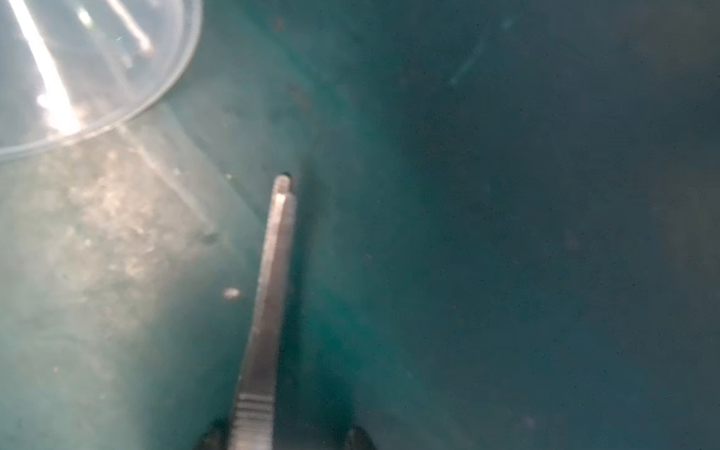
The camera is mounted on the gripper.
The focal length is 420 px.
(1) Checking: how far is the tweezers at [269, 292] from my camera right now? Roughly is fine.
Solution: 89 millimetres
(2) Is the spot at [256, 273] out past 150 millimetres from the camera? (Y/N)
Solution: N
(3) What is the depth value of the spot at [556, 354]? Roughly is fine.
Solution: 108 millimetres
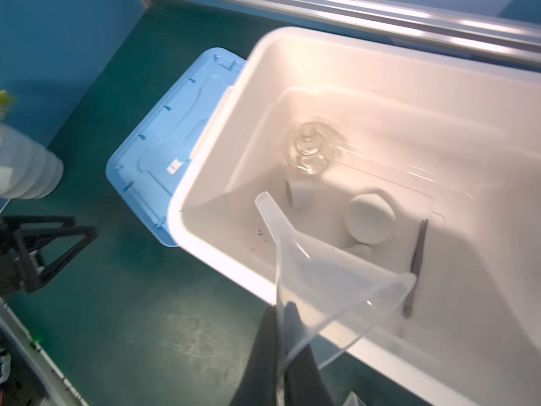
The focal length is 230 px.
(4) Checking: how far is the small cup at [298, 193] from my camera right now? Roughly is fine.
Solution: 326 millimetres
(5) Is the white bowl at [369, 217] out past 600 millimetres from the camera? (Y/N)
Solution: N
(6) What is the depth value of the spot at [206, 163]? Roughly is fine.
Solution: 220 millimetres
